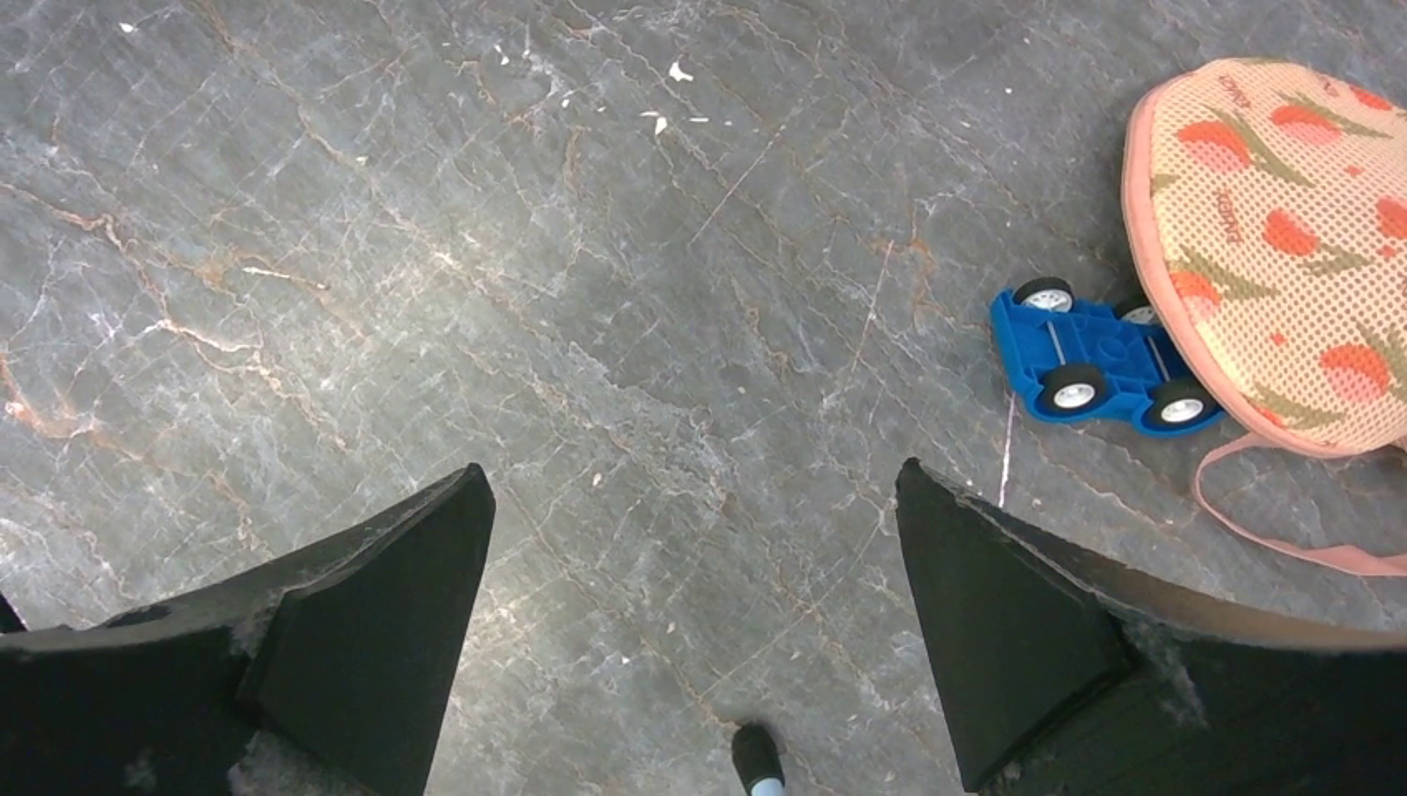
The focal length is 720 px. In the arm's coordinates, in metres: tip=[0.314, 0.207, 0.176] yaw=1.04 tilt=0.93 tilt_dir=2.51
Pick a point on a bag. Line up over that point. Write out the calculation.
Bag: at (1268, 145)
Spot straight below the gripper: (647, 453)
Error right in the image ~ 0.251 m
Error up in the image ~ 0.127 m
Image right, in the arm's axes = (cos(yaw), sin(yaw)) = (cos(1.04), sin(1.04)) = (0.506, 0.862)
Image up, in the arm's axes = (-sin(yaw), cos(yaw)) = (-0.862, 0.506)
Move = error right * image right + error up * image up = 0.251 * (0.506, 0.862) + 0.127 * (-0.862, 0.506) = (0.018, 0.281) m
Goal = tip + move = (0.314, 0.207) + (0.018, 0.281) = (0.332, 0.488) m
Length of the move = sqrt(0.018**2 + 0.281**2) = 0.282 m
Already lined up (within 0.02 m)? 0.282 >= 0.02, so no
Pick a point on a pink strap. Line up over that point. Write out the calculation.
Pink strap: at (1346, 559)
Spot straight below the gripper: (647, 453)
Error right in the image ~ 0.342 m
Error up in the image ~ -0.054 m
Image right, in the arm's axes = (cos(yaw), sin(yaw)) = (cos(1.04), sin(1.04)) = (0.506, 0.862)
Image up, in the arm's axes = (-sin(yaw), cos(yaw)) = (-0.862, 0.506)
Move = error right * image right + error up * image up = 0.342 * (0.506, 0.862) + (-0.054) * (-0.862, 0.506) = (0.220, 0.267) m
Goal = tip + move = (0.314, 0.207) + (0.220, 0.267) = (0.534, 0.474) m
Length of the move = sqrt(0.220**2 + 0.267**2) = 0.346 m
Already lined up (within 0.02 m)? 0.346 >= 0.02, so no
